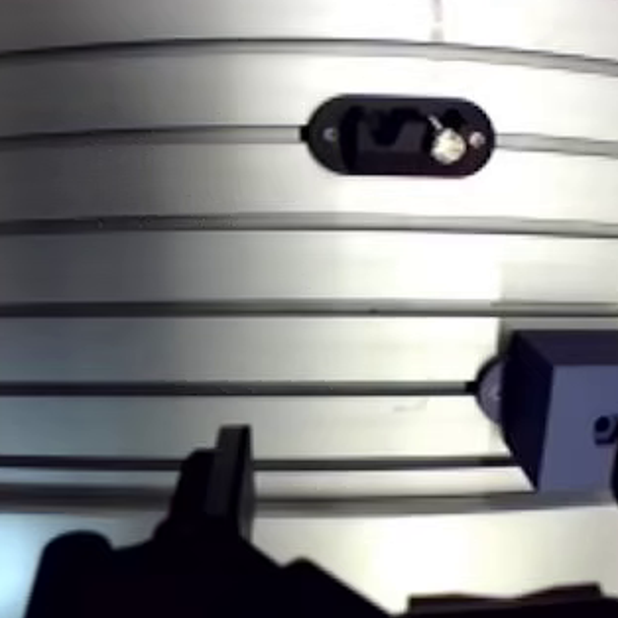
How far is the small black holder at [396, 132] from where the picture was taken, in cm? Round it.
It's 39 centimeters away.
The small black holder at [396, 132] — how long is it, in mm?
Somewhere around 108 millimeters.
